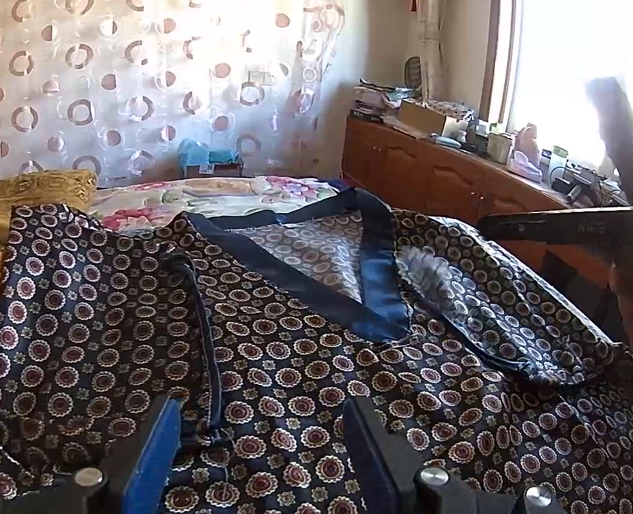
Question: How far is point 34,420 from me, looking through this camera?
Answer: About 13.5 cm

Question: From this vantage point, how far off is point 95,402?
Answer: About 16.3 cm

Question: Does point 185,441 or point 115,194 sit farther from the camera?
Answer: Point 115,194

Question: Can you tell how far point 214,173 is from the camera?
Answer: About 183.1 cm

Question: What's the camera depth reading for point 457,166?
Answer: About 155.7 cm

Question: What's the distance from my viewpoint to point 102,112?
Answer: About 160.8 cm

